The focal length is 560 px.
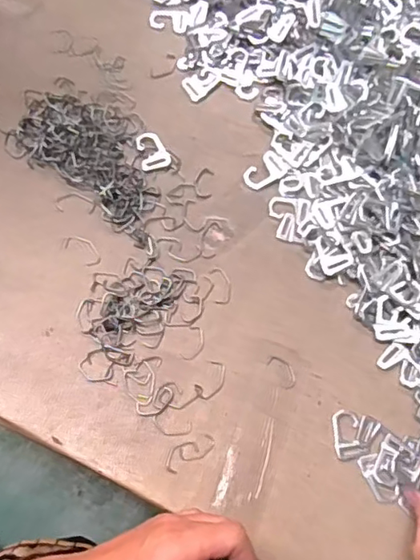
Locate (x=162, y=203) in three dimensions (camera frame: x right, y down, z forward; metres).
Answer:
(-0.049, -0.076, 0.568)

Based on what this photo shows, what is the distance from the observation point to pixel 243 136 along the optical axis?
0.61 meters

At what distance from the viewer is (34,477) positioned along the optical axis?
1202 mm

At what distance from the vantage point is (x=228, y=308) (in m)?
0.53

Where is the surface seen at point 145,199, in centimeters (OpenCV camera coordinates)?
(-6.5, -7.9, 56.4)

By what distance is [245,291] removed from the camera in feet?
1.78

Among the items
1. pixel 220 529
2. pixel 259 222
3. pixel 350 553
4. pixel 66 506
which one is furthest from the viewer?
pixel 66 506

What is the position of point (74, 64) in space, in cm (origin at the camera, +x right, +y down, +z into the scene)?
(-15.1, -23.8, 63.3)

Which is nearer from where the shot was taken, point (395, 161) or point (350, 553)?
point (350, 553)

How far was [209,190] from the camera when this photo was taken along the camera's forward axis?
1.914ft

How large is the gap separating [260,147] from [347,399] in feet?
0.90

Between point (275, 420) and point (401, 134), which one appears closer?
point (275, 420)

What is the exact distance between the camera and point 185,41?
656 millimetres

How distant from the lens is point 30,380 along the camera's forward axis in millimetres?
490

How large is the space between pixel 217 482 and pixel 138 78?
0.43 meters

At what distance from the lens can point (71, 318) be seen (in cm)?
51.5

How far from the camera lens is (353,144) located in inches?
23.04

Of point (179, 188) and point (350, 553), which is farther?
point (179, 188)

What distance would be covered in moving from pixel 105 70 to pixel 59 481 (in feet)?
3.03

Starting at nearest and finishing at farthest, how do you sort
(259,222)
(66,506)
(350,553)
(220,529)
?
1. (220,529)
2. (350,553)
3. (259,222)
4. (66,506)

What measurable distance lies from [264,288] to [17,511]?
90.7 cm

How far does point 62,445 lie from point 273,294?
24.2cm

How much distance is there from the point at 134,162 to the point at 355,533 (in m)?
0.41
